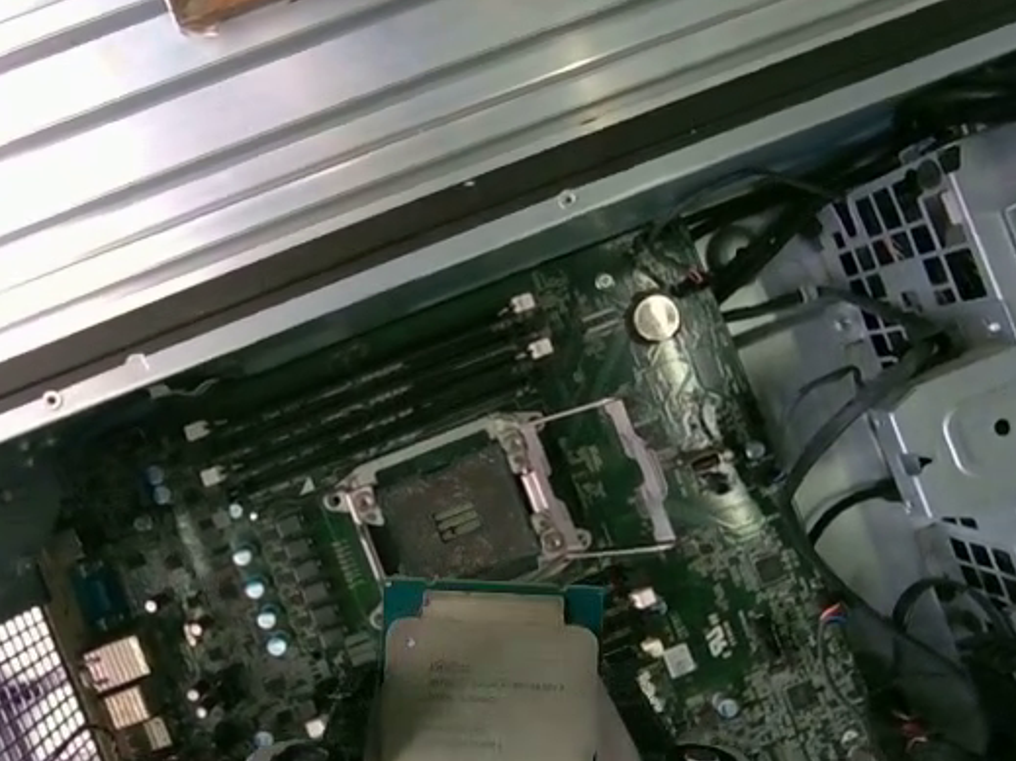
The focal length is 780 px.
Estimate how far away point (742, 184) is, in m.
0.346
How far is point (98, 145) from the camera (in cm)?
36.5
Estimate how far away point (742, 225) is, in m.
0.364
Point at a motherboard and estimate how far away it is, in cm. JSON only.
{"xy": [549, 425], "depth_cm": 34.3}
